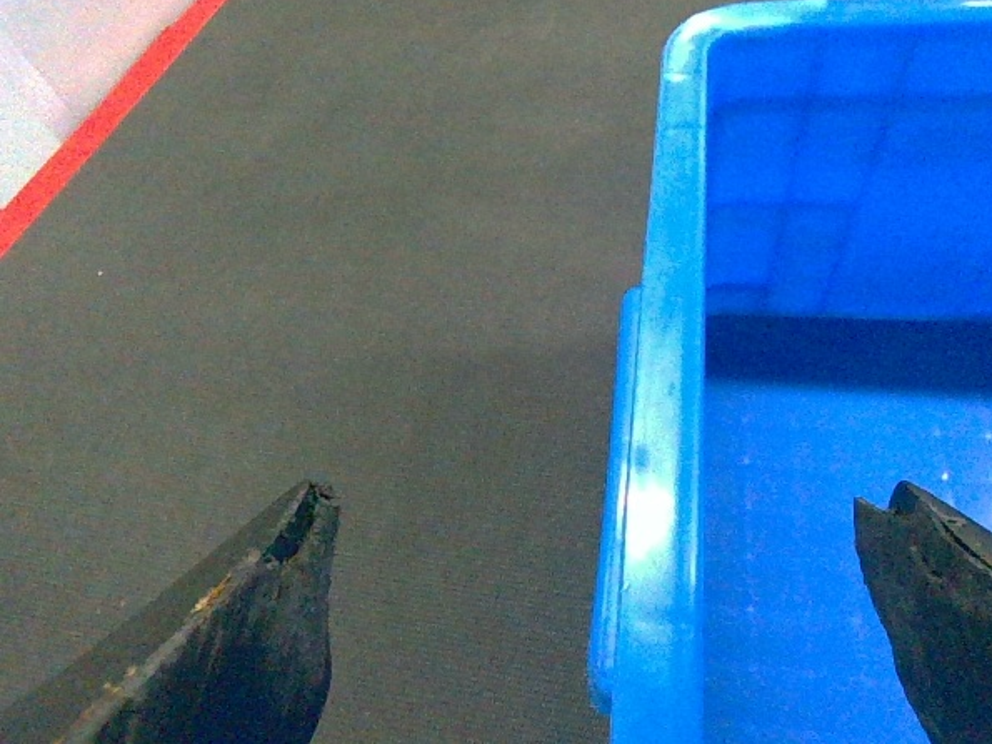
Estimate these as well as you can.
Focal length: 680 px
[request] which way to nudge the arm for the blue box, left or right
[reply] Right
[request] Compute the distance along the gripper's forward axis from the finger tips to the blue box.
[reply] Approx. 9.1 inches
